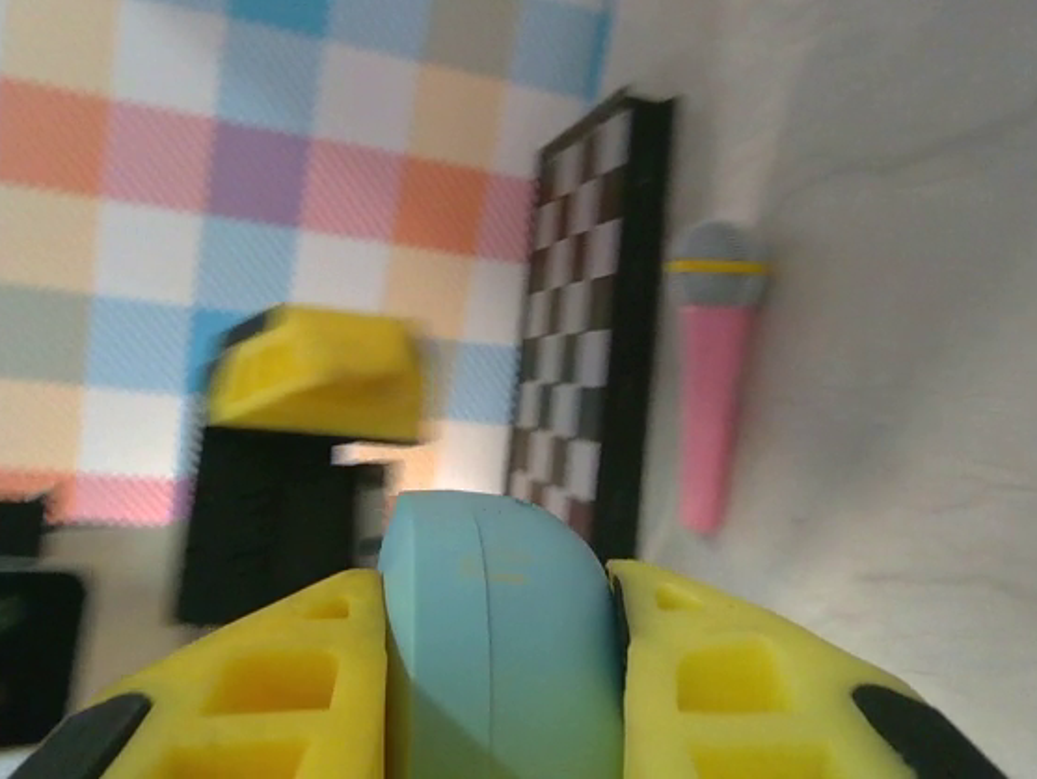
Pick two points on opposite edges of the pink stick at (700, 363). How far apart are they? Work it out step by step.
Actual size ≈ 14.3 cm
Opposite edges: (681, 467), (727, 224)
Apparent size = √((727 - 681)² + (467 - 224)²) = 247 px
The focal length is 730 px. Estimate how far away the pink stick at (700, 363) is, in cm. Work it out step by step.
Depth = focal length × actual size / apparent size = 730 × 14.3 / 247 = 42.3 cm
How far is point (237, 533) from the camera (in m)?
0.195
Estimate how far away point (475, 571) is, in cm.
7.8
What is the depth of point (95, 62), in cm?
62.6
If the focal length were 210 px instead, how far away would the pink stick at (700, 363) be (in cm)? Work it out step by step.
Depth = focal length × actual size / apparent size = 210 × 14.3 / 247 = 12.2 cm
